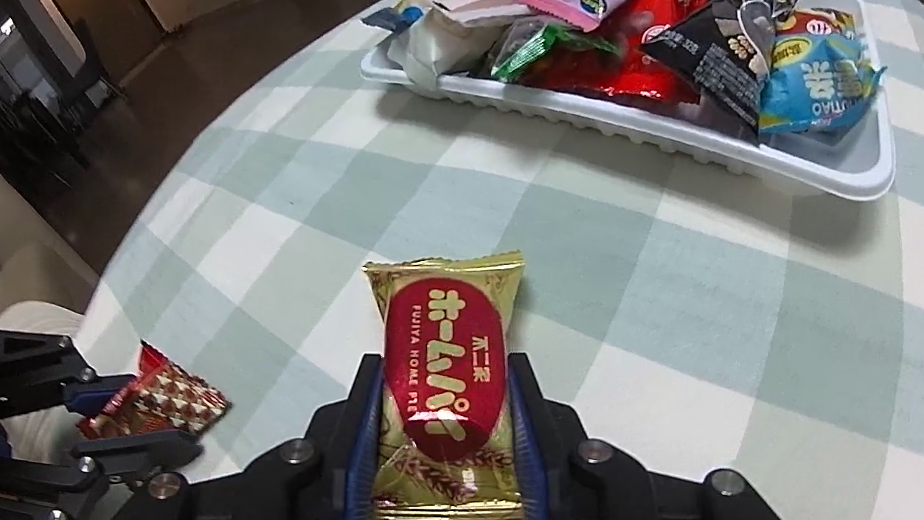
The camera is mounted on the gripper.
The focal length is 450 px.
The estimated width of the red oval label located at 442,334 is three centimetres.
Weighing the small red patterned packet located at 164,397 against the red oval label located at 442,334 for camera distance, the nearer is the red oval label.
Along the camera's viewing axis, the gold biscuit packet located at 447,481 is nine centimetres out.
